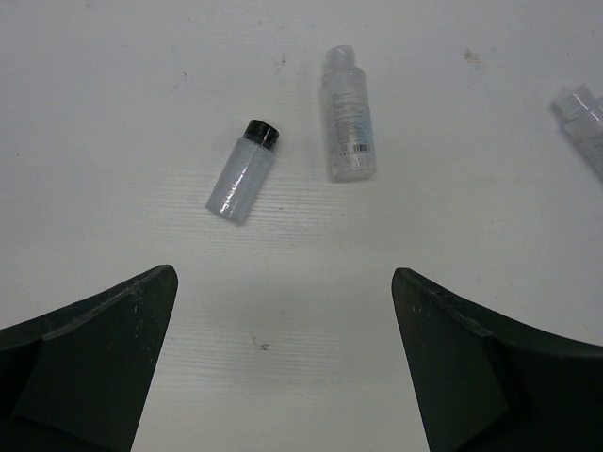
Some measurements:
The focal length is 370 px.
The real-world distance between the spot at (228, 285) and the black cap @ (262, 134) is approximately 14 centimeters.
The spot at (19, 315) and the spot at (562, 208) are 53 centimeters apart.
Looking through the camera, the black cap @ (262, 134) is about 32 centimeters away.
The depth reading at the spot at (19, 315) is 32 centimeters.
